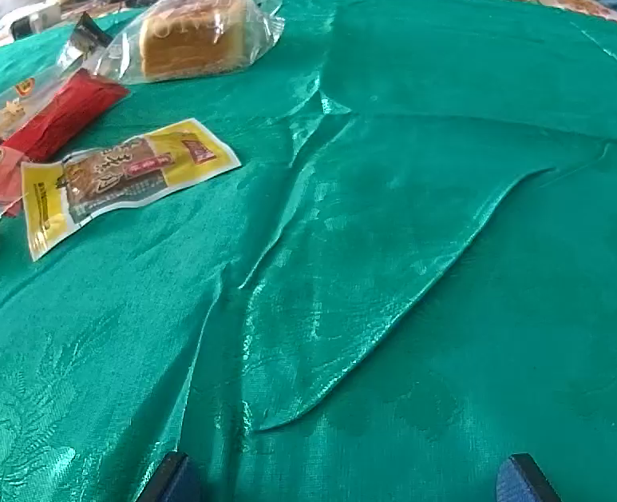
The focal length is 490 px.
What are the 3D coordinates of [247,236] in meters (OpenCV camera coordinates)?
(-0.023, -0.006, 0.186)

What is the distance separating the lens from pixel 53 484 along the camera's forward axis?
115 millimetres

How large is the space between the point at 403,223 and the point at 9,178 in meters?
0.193

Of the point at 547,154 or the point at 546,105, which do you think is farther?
the point at 546,105

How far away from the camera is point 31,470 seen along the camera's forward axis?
11.8 centimetres

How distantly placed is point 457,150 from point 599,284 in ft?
0.314

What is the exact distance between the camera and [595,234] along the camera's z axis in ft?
0.576

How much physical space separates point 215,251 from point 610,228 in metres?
0.160

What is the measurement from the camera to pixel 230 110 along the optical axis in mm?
271

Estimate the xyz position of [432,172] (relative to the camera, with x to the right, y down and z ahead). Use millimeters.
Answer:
(53, -35, 210)

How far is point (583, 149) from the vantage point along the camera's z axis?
22.6 centimetres

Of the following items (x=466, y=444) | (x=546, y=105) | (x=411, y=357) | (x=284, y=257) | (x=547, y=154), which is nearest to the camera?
(x=466, y=444)

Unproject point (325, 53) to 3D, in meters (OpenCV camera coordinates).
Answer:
(0.010, -0.141, 0.331)

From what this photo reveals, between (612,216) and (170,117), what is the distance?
237 mm

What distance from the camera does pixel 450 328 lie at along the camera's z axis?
0.146 meters

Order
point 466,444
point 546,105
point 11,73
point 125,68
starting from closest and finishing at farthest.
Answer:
point 466,444, point 546,105, point 125,68, point 11,73

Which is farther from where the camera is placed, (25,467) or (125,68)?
(125,68)

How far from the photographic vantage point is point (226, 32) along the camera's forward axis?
0.963 ft

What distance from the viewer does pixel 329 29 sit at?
0.377 metres

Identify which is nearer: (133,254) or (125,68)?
(133,254)

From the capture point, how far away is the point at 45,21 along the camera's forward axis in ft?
2.966

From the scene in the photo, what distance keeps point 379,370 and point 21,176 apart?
0.202m
